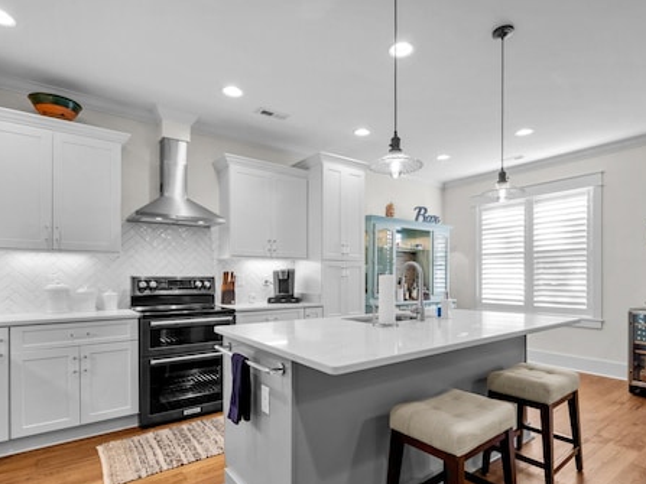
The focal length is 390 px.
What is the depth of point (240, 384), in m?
1.93
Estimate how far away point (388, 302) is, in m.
2.34
